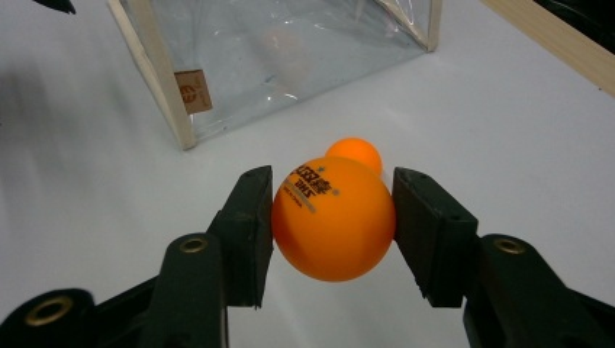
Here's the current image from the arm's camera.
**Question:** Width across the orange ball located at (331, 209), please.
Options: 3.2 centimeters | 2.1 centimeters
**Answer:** 3.2 centimeters

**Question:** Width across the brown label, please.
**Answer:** 1.7 centimeters

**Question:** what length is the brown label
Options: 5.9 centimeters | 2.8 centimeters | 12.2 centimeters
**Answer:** 2.8 centimeters

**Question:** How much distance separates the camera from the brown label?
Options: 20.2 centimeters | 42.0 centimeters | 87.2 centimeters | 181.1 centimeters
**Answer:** 20.2 centimeters

